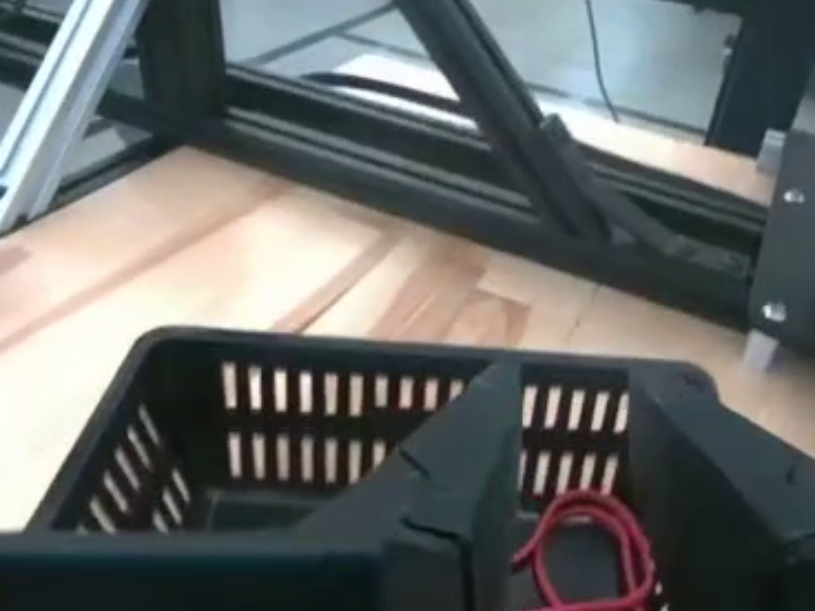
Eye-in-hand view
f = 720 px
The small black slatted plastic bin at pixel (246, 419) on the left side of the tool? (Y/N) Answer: Y
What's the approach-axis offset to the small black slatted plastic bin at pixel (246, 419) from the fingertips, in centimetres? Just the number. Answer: 7.6
